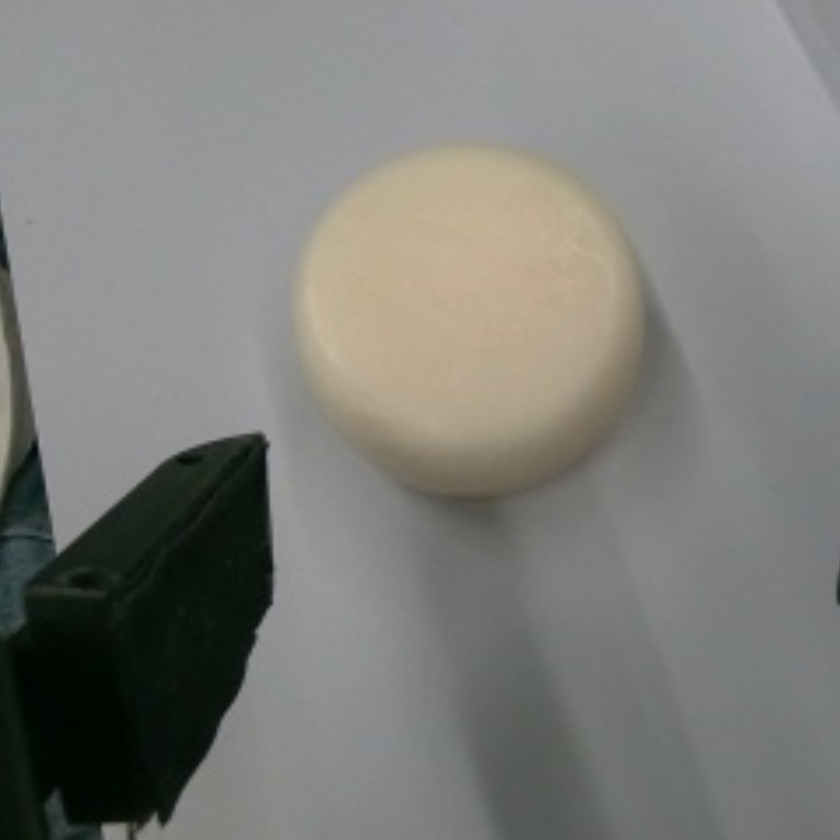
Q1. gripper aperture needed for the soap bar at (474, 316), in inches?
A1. 2.5

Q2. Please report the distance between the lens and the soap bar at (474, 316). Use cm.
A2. 13.6

